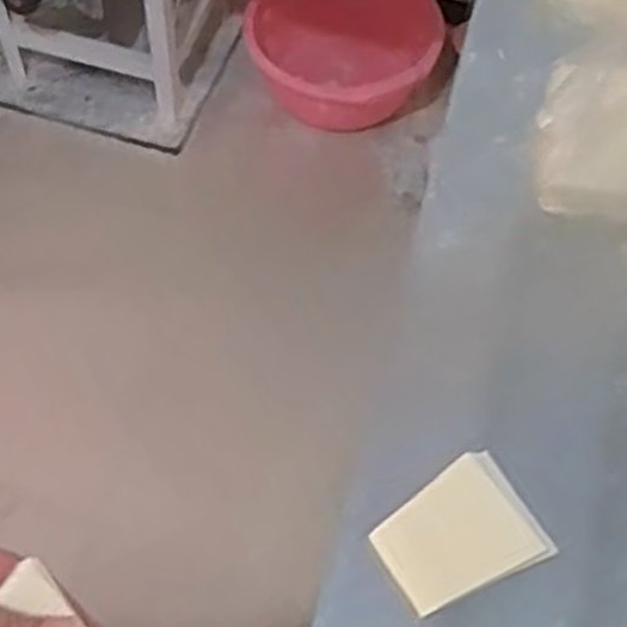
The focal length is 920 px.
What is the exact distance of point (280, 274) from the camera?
6.227 feet

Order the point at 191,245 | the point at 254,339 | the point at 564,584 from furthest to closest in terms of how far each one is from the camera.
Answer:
the point at 191,245 → the point at 254,339 → the point at 564,584

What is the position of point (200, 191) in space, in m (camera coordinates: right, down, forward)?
(-0.247, -0.266, 1.971)

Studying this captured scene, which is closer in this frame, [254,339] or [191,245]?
[254,339]

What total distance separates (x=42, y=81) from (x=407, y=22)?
0.833m

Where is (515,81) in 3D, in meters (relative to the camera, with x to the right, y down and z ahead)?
(0.212, -0.248, 0.983)

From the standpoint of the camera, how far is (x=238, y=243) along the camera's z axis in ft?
6.366

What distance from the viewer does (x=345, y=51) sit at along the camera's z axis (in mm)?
2055

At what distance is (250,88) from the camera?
204.0 cm

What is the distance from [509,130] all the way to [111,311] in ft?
3.579

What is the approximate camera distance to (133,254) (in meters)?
1.893

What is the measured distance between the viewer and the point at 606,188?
0.863 metres

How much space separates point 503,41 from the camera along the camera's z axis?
1007 millimetres

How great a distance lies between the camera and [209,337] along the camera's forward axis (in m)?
1.765

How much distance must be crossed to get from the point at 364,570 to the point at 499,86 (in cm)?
51.9

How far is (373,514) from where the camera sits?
0.755 m

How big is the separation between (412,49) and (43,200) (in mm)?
878

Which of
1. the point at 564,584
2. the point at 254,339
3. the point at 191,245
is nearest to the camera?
the point at 564,584

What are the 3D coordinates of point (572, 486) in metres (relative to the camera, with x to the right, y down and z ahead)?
(0.204, 0.133, 0.810)

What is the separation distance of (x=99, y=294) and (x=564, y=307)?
1.182 metres

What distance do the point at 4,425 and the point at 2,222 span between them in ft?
1.461

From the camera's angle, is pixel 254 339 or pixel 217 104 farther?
pixel 217 104
